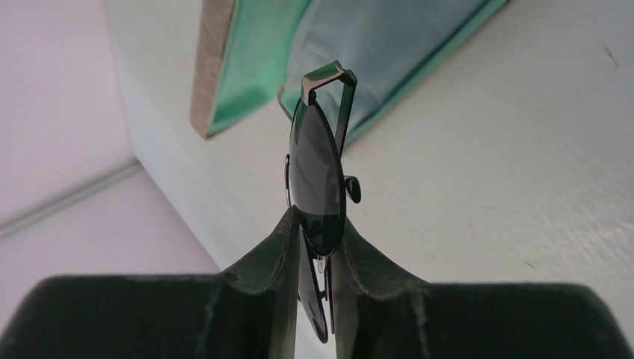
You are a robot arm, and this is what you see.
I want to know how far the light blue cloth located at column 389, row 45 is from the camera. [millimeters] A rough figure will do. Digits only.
172

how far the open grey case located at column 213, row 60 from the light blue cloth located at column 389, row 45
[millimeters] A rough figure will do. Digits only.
91

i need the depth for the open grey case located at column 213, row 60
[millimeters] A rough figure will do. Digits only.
142

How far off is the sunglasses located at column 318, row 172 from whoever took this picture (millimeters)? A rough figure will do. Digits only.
121

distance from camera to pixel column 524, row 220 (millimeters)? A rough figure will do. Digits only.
169

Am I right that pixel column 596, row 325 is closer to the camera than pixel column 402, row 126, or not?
yes

